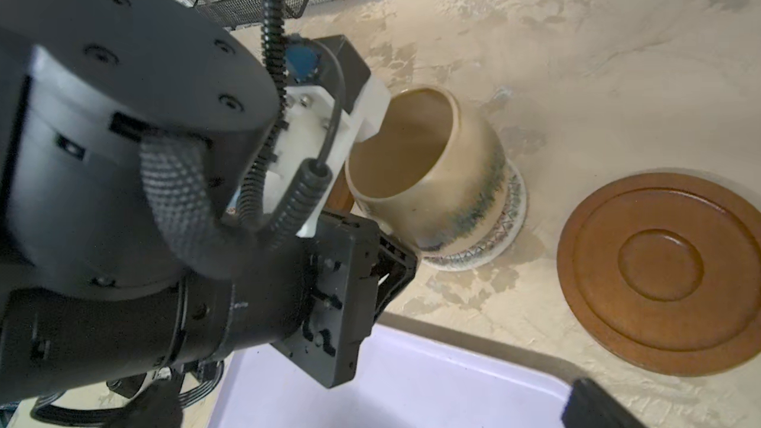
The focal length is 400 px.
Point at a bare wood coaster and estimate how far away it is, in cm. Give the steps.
Location: (672, 271)
Edges: (630, 362), (719, 185)
Span in pixels = sqrt((719 - 630)^2 + (362 - 185)^2) = 198 px
True span ≈ 10.8 cm
Distance from the camera = focal length * true span / span in pixels = 400 * 10.8 / 198 = 21.8 cm
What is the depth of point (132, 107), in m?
0.074
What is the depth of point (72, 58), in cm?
7.4
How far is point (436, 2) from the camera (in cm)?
46.3
